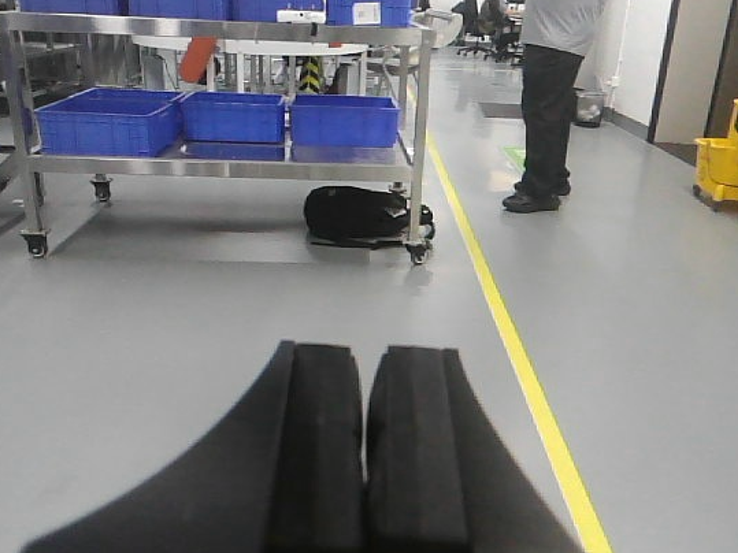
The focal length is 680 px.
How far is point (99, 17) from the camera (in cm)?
222.2
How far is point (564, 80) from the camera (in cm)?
312.6
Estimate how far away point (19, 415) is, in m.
1.602
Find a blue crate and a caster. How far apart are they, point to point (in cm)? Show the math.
Blue crate: pixel (103, 121), depth ≈ 239.9 cm
Caster: pixel (39, 245), depth ≈ 247.6 cm
Difference across the image ≈ 51.2 cm
Depth difference = 247.6 - 239.9 = 7.7 cm
Total distance = √(difference across the image² + depth difference²) = √(51.2² + 7.7²) = 51.8 cm
